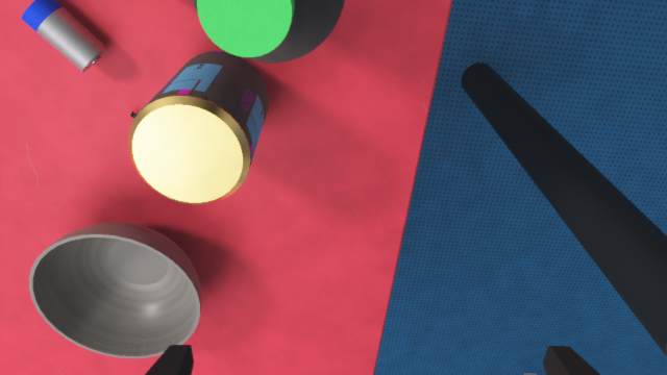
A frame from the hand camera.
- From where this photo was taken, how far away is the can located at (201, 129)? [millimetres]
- 277 millimetres
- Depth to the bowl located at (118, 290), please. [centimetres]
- 47.5 centimetres
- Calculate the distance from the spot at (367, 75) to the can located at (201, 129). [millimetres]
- 152 millimetres
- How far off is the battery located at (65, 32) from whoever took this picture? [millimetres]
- 332 millimetres
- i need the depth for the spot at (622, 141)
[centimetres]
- 139.1 centimetres
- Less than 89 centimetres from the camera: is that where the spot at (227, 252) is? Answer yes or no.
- yes
